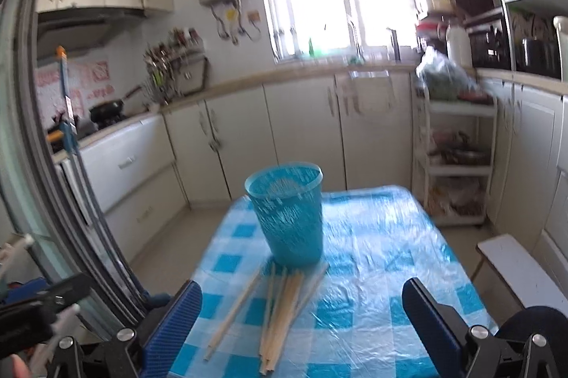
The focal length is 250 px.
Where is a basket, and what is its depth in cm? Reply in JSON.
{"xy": [285, 194], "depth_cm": 34.8}
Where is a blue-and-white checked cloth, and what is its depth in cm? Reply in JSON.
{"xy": [354, 363], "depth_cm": 25.5}
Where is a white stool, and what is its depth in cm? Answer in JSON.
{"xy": [498, 248], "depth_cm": 60.9}
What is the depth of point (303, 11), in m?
1.320
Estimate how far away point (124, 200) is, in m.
1.110
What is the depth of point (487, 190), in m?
0.879
